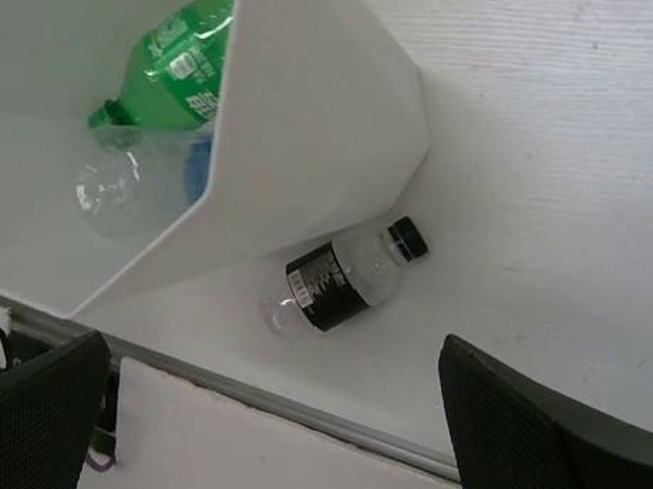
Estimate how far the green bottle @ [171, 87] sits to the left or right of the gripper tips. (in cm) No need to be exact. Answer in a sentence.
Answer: Measured sideways from the fingers, the position of the green bottle @ [171, 87] is 7 cm to the left.
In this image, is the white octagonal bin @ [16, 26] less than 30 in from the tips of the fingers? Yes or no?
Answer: yes
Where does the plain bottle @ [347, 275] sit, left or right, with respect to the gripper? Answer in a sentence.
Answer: Aligning the TCP with the plain bottle @ [347, 275] requires a shift to the right.
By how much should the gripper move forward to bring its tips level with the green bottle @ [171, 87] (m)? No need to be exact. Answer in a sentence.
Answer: Only counting the approach direction, the green bottle @ [171, 87] is forward of the fingertip plane by 0.21 m.
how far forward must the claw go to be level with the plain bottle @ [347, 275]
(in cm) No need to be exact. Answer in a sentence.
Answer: Moving straight along its axis, the tool tip reaches the level of the plain bottle @ [347, 275] after 18 cm.
